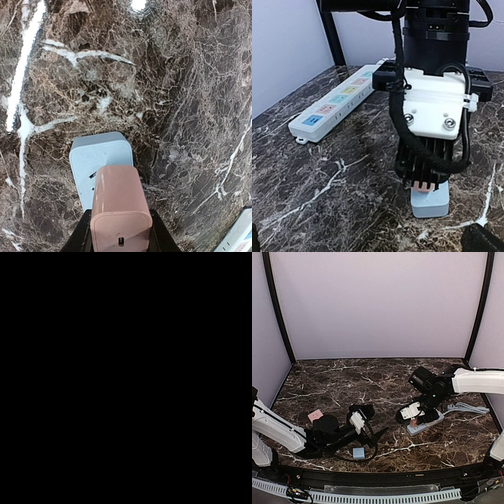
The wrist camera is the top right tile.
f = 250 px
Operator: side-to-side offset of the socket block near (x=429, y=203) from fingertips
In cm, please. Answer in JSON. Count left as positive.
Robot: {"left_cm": -7.5}
